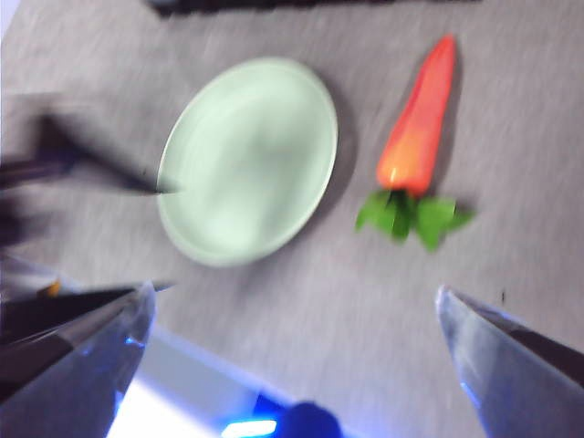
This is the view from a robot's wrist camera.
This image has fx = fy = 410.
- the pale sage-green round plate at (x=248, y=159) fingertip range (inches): 12.1
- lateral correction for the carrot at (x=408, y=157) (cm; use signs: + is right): 8.1
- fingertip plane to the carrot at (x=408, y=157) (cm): 18.4
